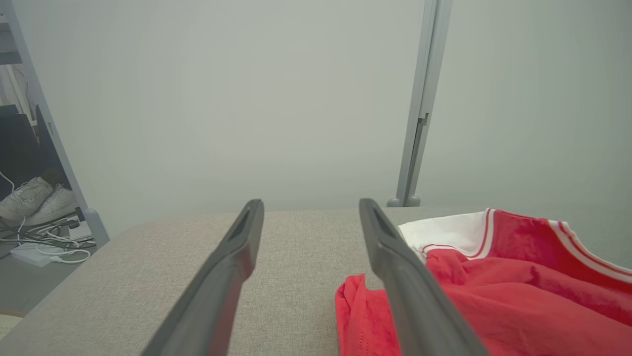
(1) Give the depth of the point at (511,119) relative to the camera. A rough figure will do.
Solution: 28in
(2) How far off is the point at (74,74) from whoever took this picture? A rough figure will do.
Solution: 22in
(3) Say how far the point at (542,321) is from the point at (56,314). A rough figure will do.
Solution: 19in
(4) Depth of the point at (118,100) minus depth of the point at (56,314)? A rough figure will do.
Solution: 14in
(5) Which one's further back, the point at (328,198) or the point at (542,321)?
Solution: the point at (328,198)
